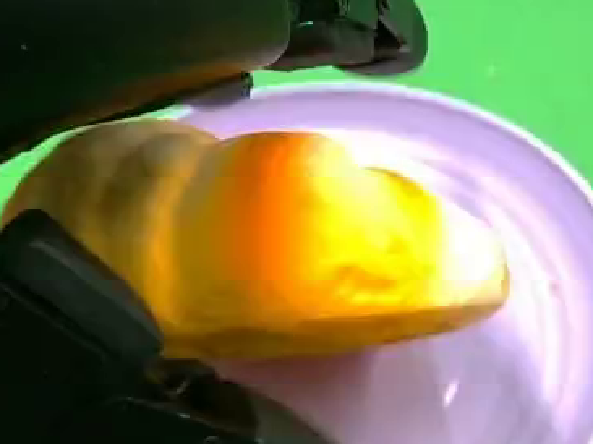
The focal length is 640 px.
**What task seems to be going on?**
Picking up or placing food

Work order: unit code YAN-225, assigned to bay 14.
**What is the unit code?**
The unit code is YAN-225.

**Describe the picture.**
A black gripper holds a yellow-orange, bread-like item over a pale purple plate on a green surface.

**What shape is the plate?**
Round

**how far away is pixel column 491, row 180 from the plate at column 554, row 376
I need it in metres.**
The direct distance between the plate at column 554, row 376 and pixel column 491, row 180 works out to 0.085m.

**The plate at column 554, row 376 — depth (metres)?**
The plate at column 554, row 376 has a depth from the camera of 0.173m.

